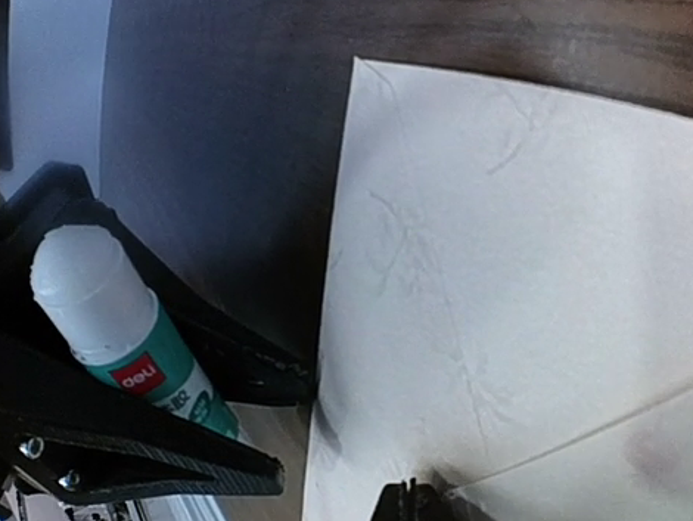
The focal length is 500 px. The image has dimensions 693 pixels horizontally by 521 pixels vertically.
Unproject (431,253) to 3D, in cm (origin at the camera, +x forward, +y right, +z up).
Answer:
(8.6, 1.5, 0.1)

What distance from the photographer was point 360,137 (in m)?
0.100

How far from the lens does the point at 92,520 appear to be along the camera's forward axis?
3233mm

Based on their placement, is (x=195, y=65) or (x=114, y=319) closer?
(x=114, y=319)

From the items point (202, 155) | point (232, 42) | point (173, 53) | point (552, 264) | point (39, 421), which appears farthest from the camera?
point (173, 53)

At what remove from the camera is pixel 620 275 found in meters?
0.057

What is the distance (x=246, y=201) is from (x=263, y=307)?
0.109 feet

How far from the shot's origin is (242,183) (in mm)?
157

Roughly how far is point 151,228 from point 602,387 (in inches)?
10.90

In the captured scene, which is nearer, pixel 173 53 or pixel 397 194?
pixel 397 194

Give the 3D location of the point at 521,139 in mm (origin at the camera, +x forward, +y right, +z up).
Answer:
(68, 25, 17)

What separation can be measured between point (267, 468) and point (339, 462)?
24 millimetres

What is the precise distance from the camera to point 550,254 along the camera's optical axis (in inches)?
2.59

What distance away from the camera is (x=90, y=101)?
528 millimetres

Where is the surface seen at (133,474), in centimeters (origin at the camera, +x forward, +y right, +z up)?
(11.8, -5.8, -5.7)

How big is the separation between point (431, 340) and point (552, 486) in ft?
0.110

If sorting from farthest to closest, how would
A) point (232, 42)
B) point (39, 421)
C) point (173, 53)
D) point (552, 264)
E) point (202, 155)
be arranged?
point (173, 53) → point (202, 155) → point (232, 42) → point (39, 421) → point (552, 264)

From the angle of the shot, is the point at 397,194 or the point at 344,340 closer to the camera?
the point at 397,194

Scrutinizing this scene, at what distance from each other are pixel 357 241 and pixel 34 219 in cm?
9.2

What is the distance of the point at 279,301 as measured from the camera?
14.2 centimetres

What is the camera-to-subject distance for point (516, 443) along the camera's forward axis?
73 mm

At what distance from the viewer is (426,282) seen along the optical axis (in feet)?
0.288

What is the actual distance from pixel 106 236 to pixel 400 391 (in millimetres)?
67
